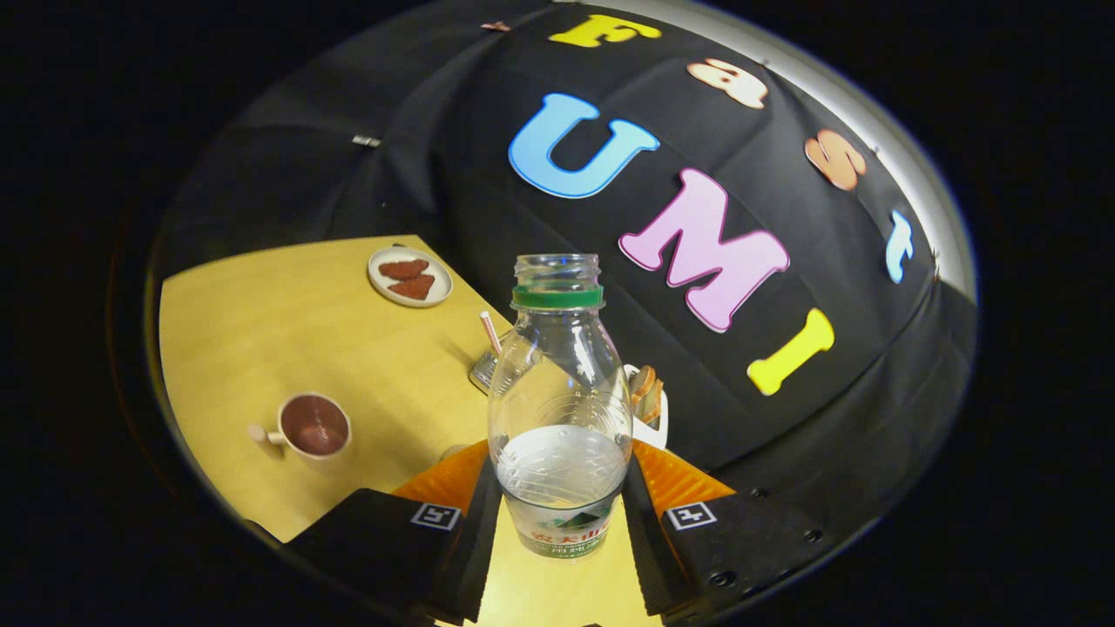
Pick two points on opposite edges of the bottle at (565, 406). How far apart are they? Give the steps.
Physical span ≈ 5.2 cm
Opposite edges: (489, 406), (631, 406)
Span in the image = 631 - 489 = 142 px
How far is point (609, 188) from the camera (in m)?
0.575
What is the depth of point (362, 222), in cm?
78.2
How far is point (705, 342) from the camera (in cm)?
63.3
